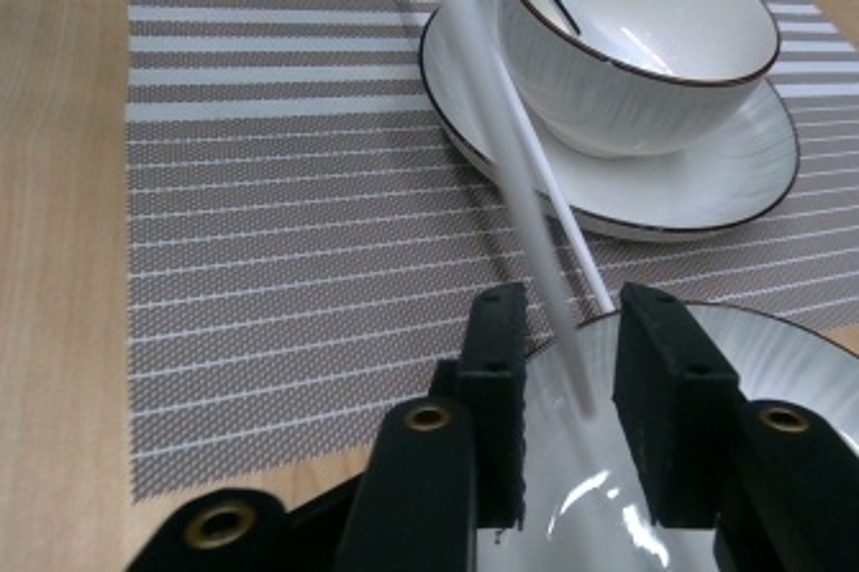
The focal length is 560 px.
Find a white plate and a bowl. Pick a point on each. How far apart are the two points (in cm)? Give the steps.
White plate: at (670, 198), depth ~ 25.6 cm
Bowl: at (632, 70), depth ~ 18.7 cm
Difference in the image plane ~ 4.4 cm
Depth difference = 25.6 - 18.7 = 6.9 cm
Straight-line distance = sqrt(difference in the image plane**2 + depth difference**2) = sqrt(4.4**2 + 6.9**2) = 8.2 cm
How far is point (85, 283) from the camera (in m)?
0.18
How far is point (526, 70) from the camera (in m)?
0.21
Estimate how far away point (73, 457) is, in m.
0.15
